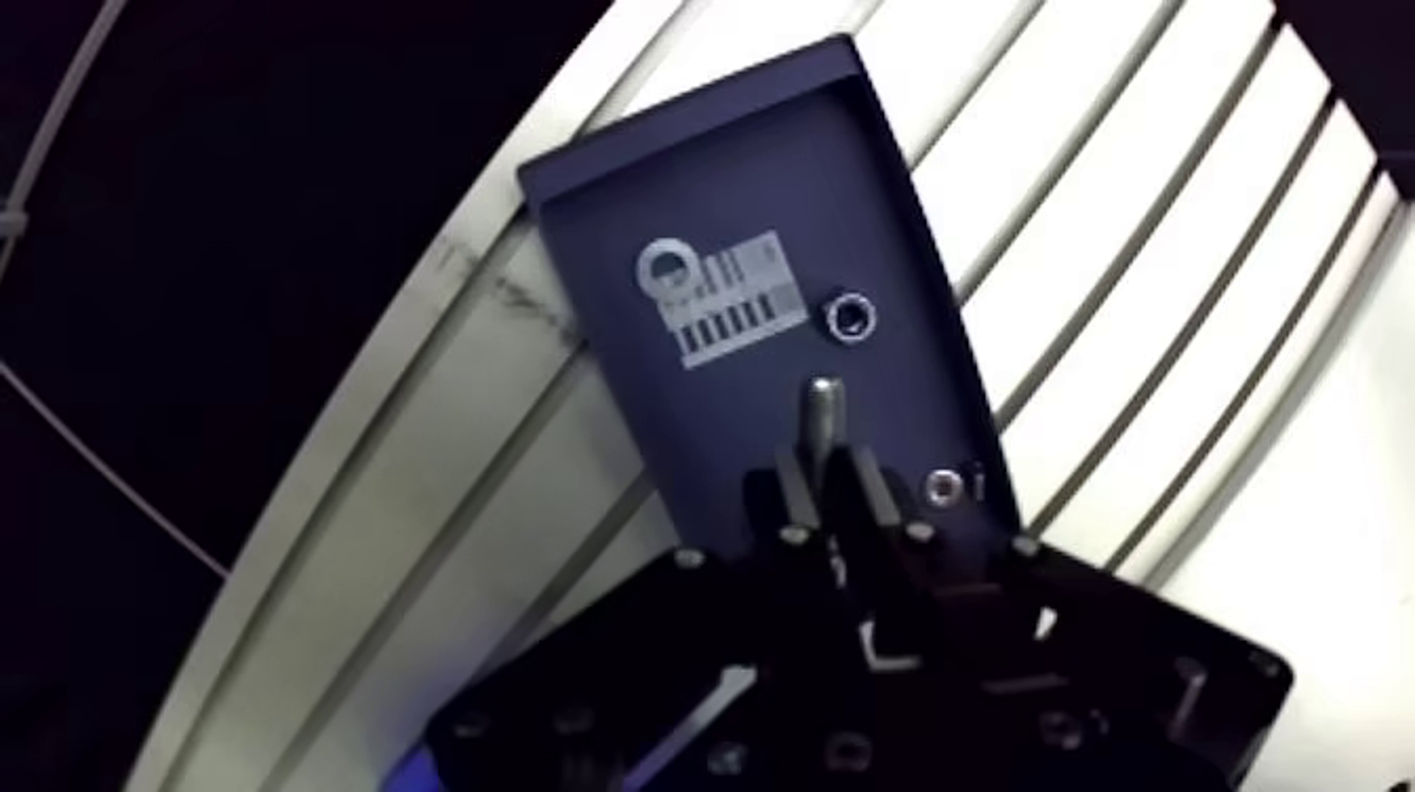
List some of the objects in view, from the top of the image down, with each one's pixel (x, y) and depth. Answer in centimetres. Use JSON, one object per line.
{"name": "dark blue tray", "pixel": [727, 245], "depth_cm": 29.3}
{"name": "silver metal washer", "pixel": [681, 285], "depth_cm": 29.4}
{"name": "silver metal nut", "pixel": [849, 317], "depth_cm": 29.6}

